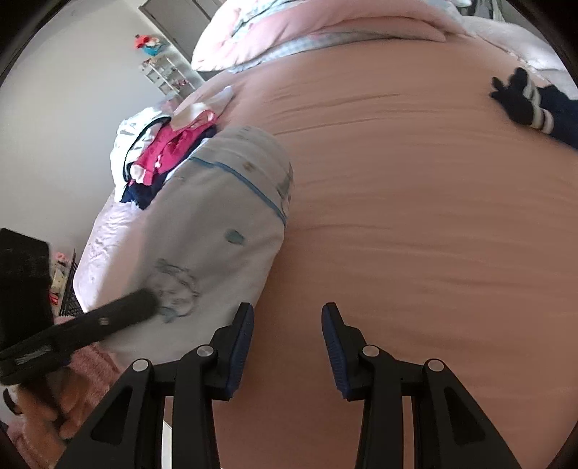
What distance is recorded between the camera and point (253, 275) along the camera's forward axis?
0.133 metres

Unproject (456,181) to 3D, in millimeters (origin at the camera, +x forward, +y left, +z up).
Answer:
(130, -128, 53)

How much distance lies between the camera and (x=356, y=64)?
29.8cm

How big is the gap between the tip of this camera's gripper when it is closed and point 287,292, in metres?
0.029

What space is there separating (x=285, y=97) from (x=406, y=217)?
32.5cm

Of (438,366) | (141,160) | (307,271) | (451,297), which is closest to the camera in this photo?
(438,366)

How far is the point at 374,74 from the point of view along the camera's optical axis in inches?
9.99

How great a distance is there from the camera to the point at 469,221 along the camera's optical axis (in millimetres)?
114

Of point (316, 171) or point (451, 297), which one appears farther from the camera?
point (316, 171)

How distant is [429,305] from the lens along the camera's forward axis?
0.353ft

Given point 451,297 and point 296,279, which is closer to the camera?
point 451,297

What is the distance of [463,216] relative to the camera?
0.385ft

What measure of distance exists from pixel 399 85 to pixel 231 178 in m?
0.274

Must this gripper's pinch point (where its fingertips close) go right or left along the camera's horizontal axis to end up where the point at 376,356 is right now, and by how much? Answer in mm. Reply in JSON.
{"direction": "right", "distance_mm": 32}

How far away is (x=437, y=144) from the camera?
0.152 meters

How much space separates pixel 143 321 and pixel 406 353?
0.513 ft

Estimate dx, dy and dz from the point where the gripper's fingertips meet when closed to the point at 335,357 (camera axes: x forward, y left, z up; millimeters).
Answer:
(-46, -18, -8)

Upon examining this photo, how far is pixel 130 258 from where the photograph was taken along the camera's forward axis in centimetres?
31.5

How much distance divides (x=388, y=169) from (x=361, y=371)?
156mm

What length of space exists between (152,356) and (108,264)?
41.0 centimetres

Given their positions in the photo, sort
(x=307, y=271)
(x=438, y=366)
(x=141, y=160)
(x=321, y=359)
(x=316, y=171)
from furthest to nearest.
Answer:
(x=141, y=160)
(x=316, y=171)
(x=307, y=271)
(x=321, y=359)
(x=438, y=366)

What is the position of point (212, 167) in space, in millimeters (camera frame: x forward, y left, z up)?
(124, 47, 50)

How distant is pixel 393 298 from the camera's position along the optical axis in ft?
0.393

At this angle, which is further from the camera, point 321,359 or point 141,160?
point 141,160

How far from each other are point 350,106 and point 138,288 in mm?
293

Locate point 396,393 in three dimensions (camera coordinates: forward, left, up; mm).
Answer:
(54, -34, -46)

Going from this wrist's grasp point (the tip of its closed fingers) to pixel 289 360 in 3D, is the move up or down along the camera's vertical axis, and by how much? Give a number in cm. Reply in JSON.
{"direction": "down", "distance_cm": 3.6}
